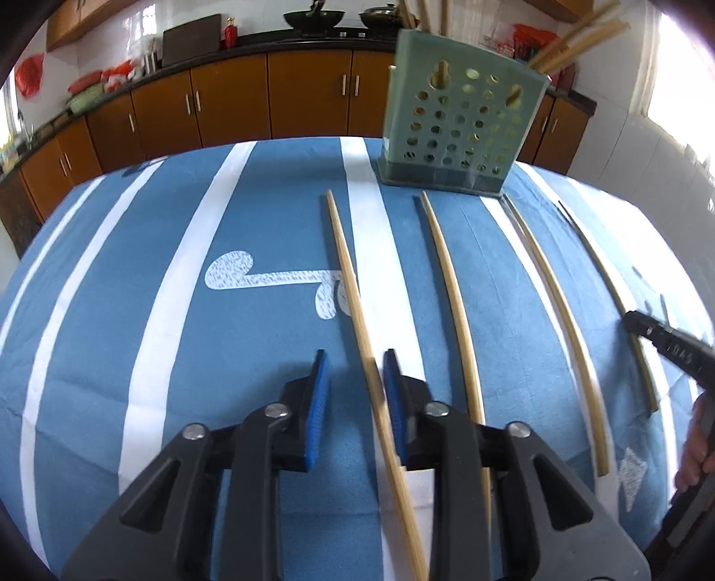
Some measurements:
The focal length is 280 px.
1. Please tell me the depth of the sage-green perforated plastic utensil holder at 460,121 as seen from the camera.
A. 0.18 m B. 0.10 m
A
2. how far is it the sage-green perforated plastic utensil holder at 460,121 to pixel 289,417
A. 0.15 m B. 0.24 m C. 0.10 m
B
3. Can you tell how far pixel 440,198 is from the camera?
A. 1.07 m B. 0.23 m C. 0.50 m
B
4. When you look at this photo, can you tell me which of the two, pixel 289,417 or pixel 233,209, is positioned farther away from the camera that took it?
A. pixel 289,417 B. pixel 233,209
B
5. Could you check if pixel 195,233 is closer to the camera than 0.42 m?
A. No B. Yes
B
